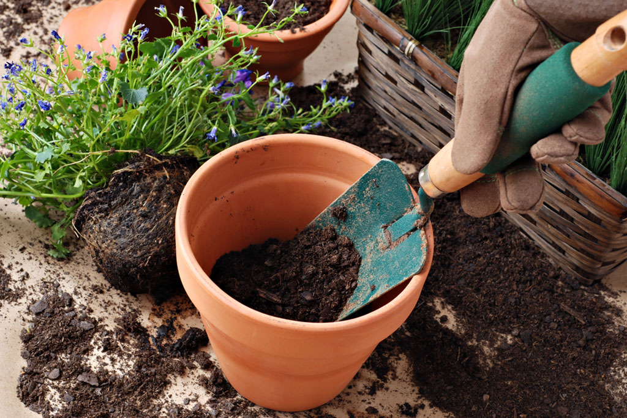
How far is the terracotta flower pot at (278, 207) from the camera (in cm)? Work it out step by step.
Opposite edges: (302, 133), (302, 410)
True span ≈ 18.5 cm
Span in the image = 410 - 133 = 277 px
Focal length ≈ 1050 px
Depth = focal length * true span / span in the image = 1050 * 18.5 / 277 = 70.1 cm
